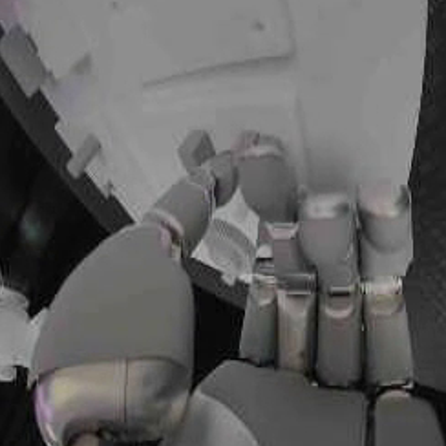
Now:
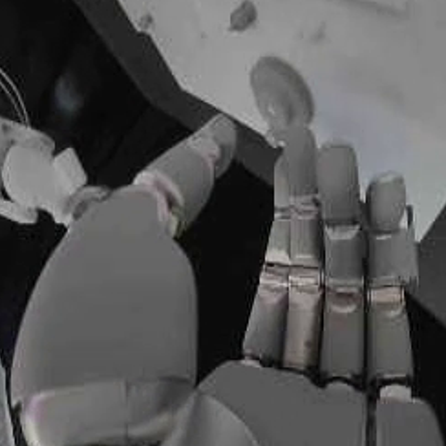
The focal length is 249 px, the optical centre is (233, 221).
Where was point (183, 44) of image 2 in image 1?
[143, 206]
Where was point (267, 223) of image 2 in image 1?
[241, 337]
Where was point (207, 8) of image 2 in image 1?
[160, 185]
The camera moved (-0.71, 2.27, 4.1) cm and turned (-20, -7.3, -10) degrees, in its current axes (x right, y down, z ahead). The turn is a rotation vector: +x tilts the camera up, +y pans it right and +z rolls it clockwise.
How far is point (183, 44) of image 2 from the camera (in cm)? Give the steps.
In image 1: (143, 206)
Lens distortion: too large to triangulate
Depth by eye ~ 25.2 cm
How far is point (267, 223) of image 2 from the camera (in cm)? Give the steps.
In image 1: (241, 337)
Lens distortion: too large to triangulate
Depth by eye ~ 75.5 cm
